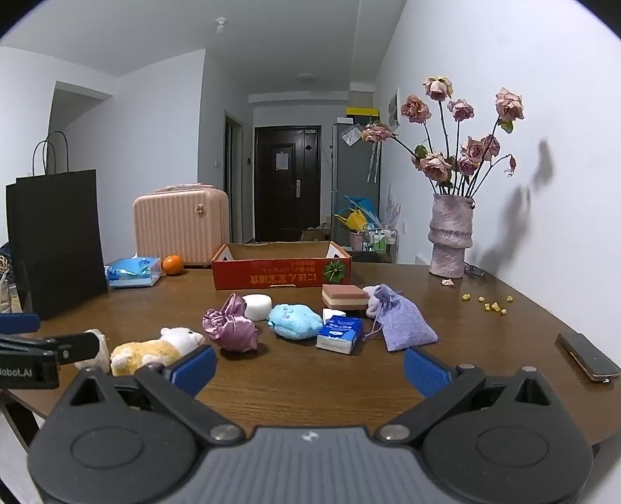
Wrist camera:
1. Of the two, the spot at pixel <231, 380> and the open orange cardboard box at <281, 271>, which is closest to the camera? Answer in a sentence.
Pretty sure it's the spot at pixel <231, 380>.
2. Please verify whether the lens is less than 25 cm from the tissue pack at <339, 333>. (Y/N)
N
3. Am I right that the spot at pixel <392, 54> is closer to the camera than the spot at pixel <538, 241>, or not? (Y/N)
N
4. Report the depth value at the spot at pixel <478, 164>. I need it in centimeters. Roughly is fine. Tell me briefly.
About 60 cm from the camera.
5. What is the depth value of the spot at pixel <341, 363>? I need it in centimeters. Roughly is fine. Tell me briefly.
Approximately 39 cm.
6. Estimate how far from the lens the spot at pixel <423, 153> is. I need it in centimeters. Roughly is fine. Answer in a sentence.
I'd estimate 64 cm.
